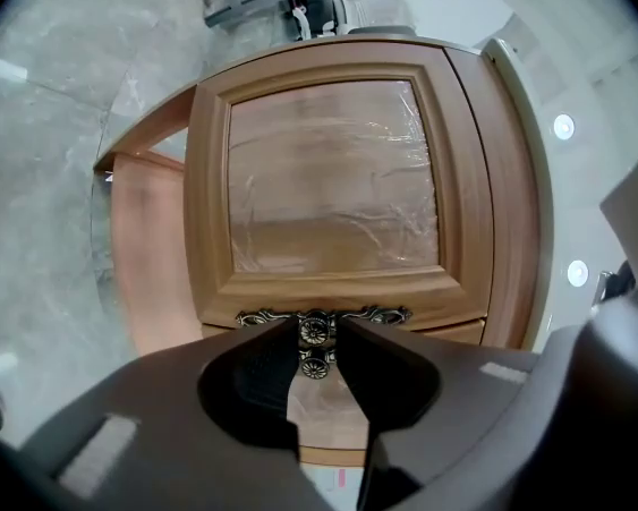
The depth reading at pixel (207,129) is 12.3 centimeters.
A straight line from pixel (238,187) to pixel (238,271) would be 7.1 centimeters long.
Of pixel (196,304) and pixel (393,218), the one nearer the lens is pixel (393,218).
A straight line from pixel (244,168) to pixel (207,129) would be 6.7 centimeters long.
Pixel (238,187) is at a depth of 12.8 centimeters.
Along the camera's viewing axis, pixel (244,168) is 12.6 centimeters out.
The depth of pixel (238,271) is 13.6 centimeters.
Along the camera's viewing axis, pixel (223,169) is 12.7 centimeters out.
